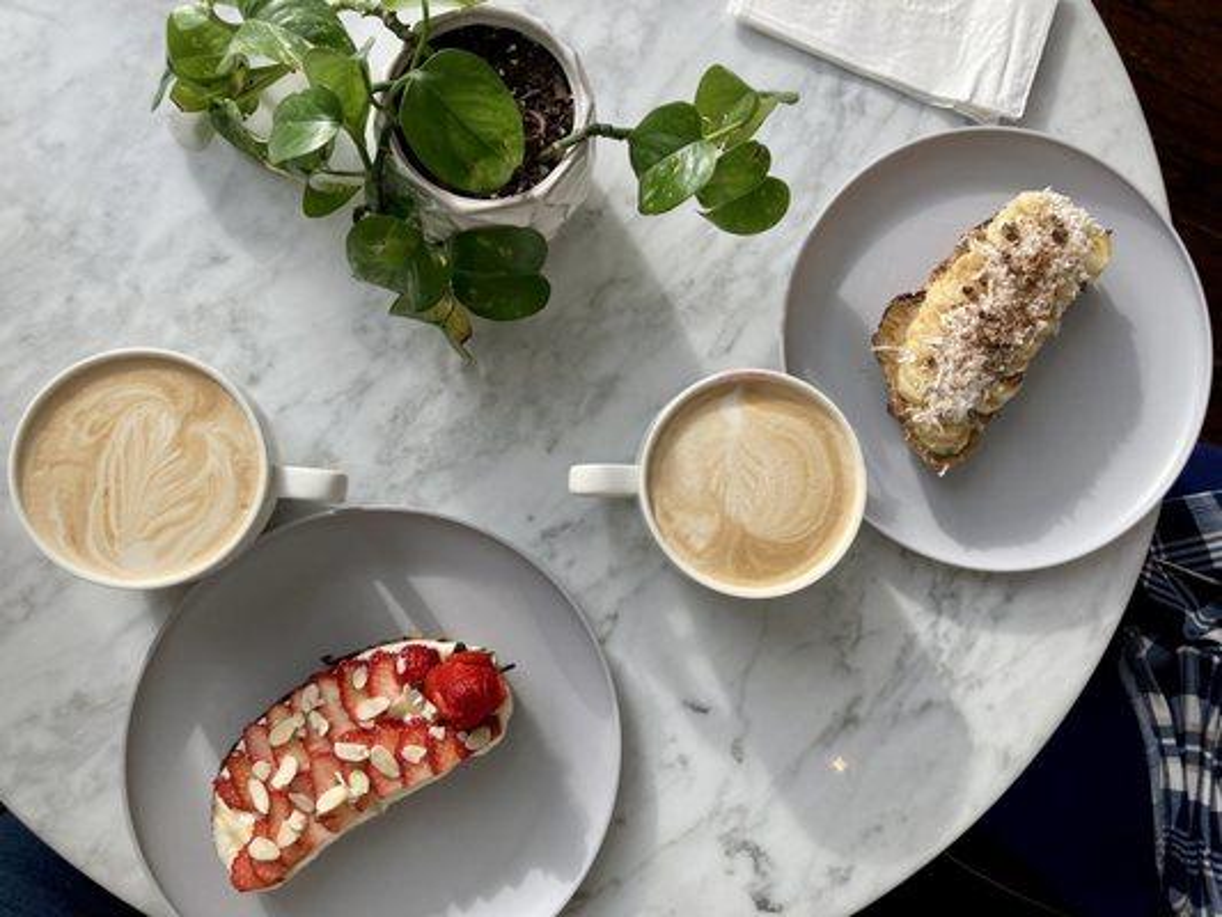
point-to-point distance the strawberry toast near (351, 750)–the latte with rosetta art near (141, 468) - 0.155 meters
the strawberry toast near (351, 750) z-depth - 0.959 meters
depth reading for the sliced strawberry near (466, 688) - 0.941 meters
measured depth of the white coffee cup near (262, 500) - 0.932 meters
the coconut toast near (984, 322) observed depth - 0.970 meters
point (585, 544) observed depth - 0.998 meters
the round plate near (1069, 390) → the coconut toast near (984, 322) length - 0.061 meters
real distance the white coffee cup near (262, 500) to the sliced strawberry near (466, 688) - 0.120 meters
